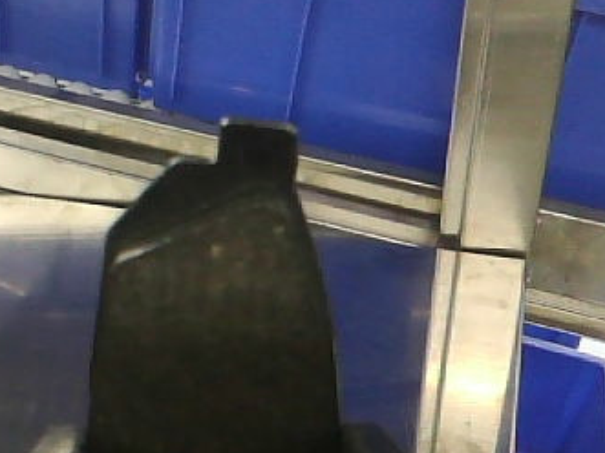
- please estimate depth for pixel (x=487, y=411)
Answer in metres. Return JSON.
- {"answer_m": 0.502}
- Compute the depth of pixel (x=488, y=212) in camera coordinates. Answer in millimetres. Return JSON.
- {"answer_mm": 645}
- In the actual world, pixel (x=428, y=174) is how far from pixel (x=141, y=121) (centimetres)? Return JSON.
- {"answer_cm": 23.0}
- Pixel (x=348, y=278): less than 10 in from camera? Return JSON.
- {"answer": false}
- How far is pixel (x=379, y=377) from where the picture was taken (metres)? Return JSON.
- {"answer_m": 0.528}
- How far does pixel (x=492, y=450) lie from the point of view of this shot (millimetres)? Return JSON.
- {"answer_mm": 475}
